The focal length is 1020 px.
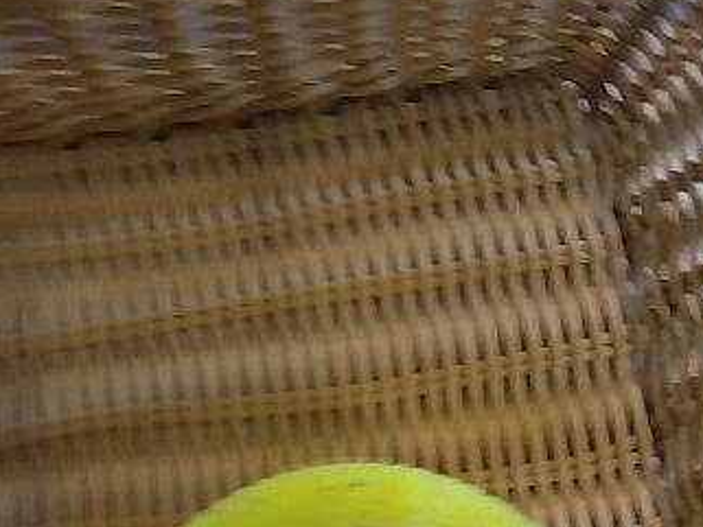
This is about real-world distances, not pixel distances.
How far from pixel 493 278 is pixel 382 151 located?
4.3 centimetres

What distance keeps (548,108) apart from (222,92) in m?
0.08

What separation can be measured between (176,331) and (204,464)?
33 mm

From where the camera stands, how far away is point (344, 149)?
0.26 meters

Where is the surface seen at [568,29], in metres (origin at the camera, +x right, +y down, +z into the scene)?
(0.053, -0.058, 0.248)

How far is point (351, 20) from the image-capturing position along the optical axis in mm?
235

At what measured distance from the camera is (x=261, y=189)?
0.839ft

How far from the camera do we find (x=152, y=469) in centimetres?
24.4

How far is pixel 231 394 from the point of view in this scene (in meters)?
0.25

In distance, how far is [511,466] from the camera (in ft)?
0.81

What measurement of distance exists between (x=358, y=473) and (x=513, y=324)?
0.06 meters

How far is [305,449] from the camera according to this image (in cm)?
24.7

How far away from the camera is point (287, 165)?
0.26m

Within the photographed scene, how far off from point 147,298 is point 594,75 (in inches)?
4.91

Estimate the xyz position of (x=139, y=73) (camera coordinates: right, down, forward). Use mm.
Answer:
(-49, -44, 239)

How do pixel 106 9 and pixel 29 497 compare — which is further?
pixel 29 497

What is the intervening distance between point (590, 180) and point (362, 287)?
6.4cm

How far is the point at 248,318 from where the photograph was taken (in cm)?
25.2

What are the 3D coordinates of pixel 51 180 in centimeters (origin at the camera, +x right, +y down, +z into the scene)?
(-7.4, -2.1, 25.4)

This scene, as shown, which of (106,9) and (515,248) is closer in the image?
(106,9)
